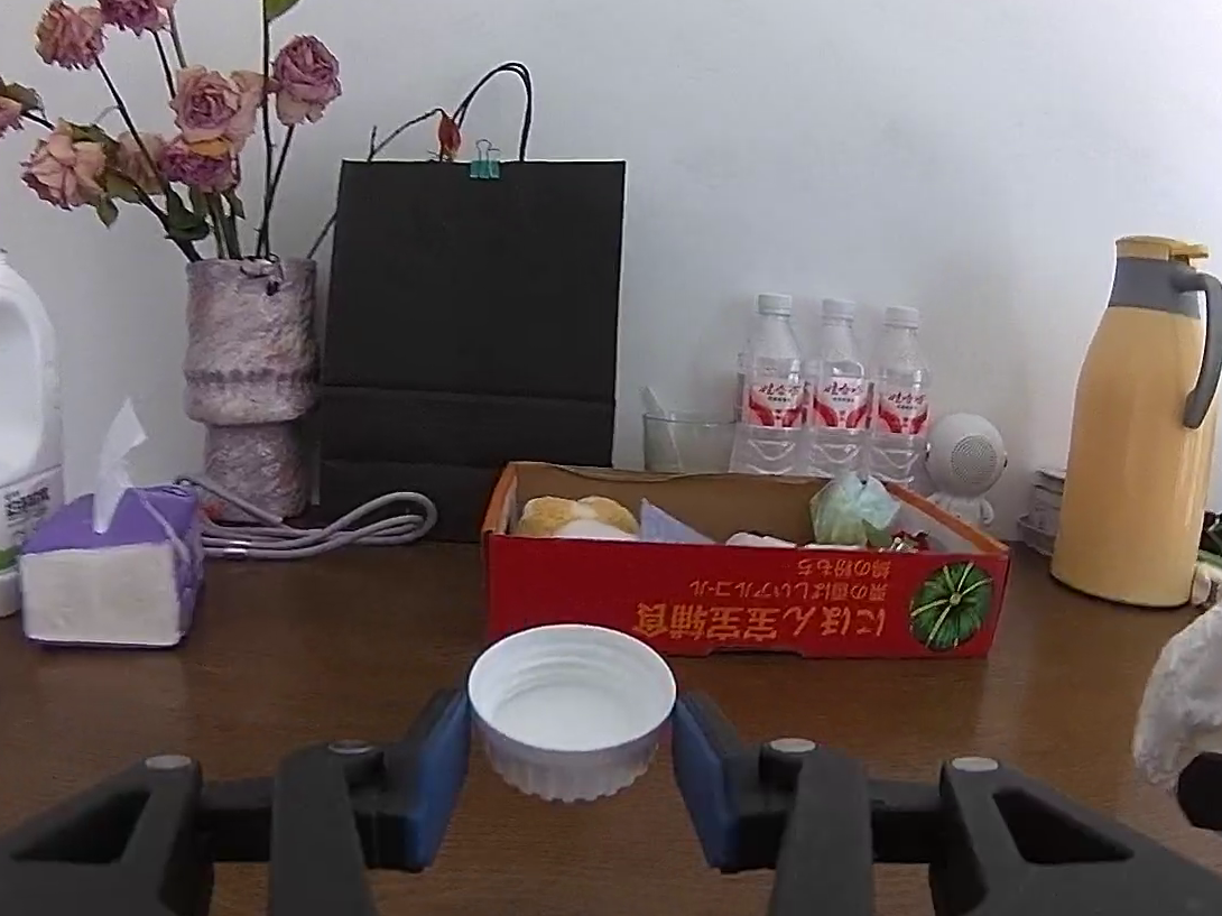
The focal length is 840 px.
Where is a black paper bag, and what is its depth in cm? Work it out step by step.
Location: (478, 336)
Endpoints: (322, 333), (617, 355)
Apparent size = sqrt((617 - 322)^2 + (355 - 333)^2) = 296 px
Real size ≈ 25.2 cm
Distance = focal length * real size / apparent size = 840 * 25.2 / 296 = 71.5 cm
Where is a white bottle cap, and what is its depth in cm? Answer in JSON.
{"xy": [573, 725], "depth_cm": 14.9}
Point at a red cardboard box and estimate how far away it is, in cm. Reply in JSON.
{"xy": [747, 605], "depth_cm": 47.8}
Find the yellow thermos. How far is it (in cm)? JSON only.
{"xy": [1139, 426], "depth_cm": 57.6}
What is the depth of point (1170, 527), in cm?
57.3
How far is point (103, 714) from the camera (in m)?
0.362
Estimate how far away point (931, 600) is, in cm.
47.9
